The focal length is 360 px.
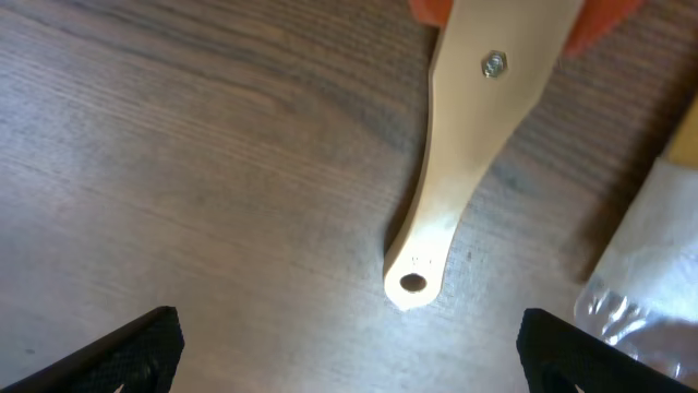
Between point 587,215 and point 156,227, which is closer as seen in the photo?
point 587,215

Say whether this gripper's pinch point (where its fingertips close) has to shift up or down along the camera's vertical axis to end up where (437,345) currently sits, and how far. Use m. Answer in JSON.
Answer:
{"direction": "down", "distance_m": 0.045}

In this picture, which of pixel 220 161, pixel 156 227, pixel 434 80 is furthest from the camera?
pixel 156 227

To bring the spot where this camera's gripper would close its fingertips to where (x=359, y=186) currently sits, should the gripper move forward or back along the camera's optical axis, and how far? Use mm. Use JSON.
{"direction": "forward", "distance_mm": 55}

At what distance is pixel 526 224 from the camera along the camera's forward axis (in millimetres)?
147

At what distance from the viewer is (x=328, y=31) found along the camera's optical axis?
4.86 inches

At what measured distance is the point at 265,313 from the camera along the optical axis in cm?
19.2

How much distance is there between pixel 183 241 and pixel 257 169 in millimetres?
60

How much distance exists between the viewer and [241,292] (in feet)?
0.614

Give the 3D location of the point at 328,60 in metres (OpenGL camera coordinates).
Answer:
(-0.006, 0.049, -0.128)

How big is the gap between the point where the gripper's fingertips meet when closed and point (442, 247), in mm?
60

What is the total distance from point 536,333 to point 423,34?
0.097 meters

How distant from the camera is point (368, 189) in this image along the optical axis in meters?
0.150

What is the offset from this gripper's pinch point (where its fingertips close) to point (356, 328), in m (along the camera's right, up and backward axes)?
(0.006, -0.036, -0.093)

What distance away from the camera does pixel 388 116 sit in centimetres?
13.4

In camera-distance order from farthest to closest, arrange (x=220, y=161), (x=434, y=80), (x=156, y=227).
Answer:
(x=156, y=227), (x=220, y=161), (x=434, y=80)

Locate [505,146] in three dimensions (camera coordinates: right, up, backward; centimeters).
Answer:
(6.0, 1.8, -13.4)

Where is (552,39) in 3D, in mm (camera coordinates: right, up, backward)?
(59, 45, -101)

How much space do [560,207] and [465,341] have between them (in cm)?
8.5

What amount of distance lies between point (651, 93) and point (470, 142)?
0.210ft

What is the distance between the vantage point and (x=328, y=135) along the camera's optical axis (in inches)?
5.55

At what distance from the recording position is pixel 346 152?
5.64 inches

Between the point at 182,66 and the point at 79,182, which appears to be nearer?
the point at 182,66

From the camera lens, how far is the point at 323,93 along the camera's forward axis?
0.134 m

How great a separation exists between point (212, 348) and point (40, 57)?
170 mm

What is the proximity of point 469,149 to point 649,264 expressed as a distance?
0.238 ft

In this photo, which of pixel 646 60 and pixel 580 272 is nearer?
pixel 646 60
